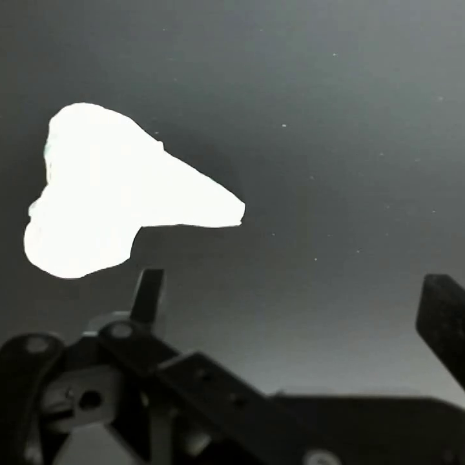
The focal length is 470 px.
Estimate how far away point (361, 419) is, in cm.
8.9
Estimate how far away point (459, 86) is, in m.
0.437
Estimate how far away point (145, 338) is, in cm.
11.3
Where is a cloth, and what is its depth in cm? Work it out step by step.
Pixel: (94, 194)
Opposite edges: (46, 183), (227, 226)
Apparent size = √((227 - 46)² + (226 - 183)²) = 186 px
Physical size ≈ 18.2 cm
Depth = focal length · physical size / apparent size = 470 · 18.2 / 186 = 46.0 cm
